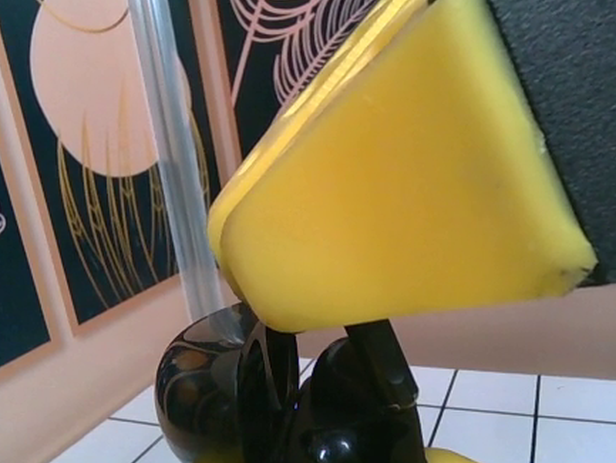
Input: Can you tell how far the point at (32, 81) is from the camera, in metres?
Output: 0.666 metres.
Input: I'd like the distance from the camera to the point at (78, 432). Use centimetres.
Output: 69.5 centimetres.
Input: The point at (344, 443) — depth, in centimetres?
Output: 7.4 centimetres.
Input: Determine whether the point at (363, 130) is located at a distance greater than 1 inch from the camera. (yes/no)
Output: Yes.
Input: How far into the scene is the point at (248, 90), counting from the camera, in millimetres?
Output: 809 millimetres.
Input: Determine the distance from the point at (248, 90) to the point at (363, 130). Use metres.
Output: 0.778 metres.
